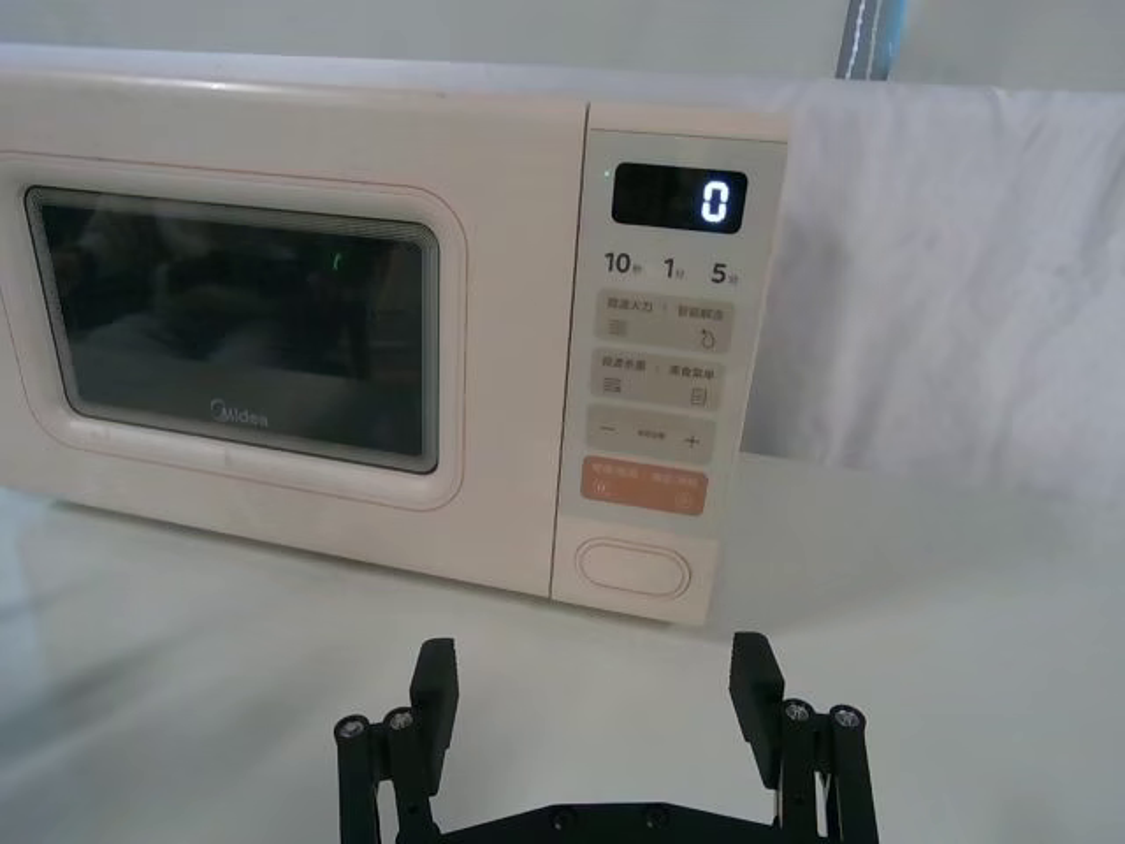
### How long is the button in reality?
Roughly 5.8 cm

